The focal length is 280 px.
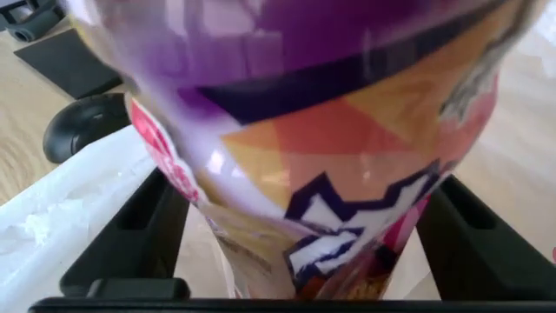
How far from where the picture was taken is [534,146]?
0.637 ft

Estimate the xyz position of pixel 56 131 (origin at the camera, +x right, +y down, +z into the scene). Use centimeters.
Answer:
(-16.8, -2.0, 21.5)

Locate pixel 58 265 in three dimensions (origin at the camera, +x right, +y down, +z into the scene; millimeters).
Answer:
(-123, 61, 158)

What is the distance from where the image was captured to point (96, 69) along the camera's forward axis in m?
0.316

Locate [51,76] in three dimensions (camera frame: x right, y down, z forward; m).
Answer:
(-0.257, -0.092, 0.320)

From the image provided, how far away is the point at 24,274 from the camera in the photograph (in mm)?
156

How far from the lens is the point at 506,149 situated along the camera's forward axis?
0.648 ft

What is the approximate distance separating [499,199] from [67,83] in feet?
1.314

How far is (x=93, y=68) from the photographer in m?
0.319

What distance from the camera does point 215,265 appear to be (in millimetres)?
152

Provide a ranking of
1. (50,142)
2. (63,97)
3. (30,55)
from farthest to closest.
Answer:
(30,55), (63,97), (50,142)

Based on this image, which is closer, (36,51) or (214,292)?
(214,292)

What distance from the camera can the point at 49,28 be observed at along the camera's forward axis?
453mm

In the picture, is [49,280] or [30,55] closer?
[49,280]

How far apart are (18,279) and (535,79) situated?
0.382 metres

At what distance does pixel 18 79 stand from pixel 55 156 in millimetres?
203

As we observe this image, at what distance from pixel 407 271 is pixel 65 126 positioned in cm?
24.8

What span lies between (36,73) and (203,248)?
0.351 meters

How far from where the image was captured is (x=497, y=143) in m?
0.203

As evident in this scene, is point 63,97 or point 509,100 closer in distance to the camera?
point 509,100

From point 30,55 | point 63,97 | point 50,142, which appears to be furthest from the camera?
point 30,55

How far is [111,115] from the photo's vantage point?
233mm

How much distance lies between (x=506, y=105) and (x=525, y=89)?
2.3 centimetres
